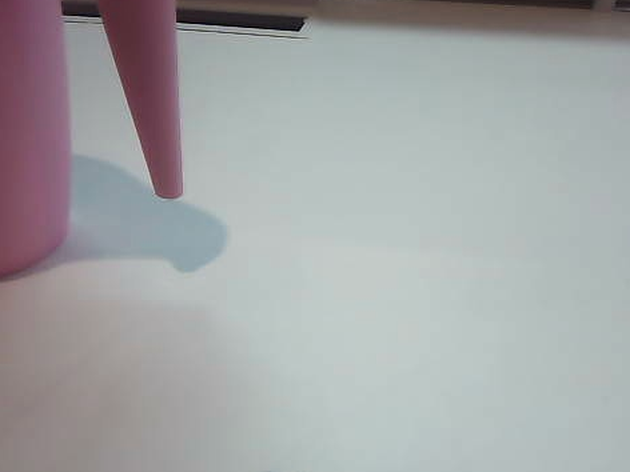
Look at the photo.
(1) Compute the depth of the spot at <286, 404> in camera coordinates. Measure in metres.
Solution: 0.253 m
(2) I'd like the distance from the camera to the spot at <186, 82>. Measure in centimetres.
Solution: 53.9 cm
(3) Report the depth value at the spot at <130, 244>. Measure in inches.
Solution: 13.6 in
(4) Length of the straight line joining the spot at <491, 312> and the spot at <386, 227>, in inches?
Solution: 3.5 in
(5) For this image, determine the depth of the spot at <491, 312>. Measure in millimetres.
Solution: 295 mm
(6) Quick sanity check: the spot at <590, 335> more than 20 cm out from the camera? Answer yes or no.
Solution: yes
